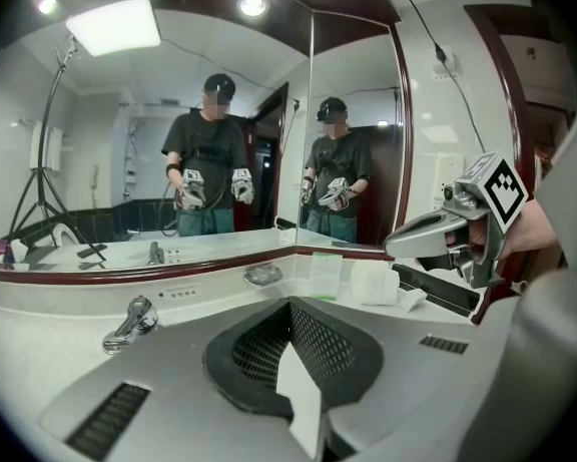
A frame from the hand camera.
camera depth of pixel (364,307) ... 0.416 meters
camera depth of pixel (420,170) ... 0.398 meters
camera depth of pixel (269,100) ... 1.096 meters
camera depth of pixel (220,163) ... 0.846 meters
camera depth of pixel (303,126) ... 0.798 meters
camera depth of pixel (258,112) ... 1.298 meters
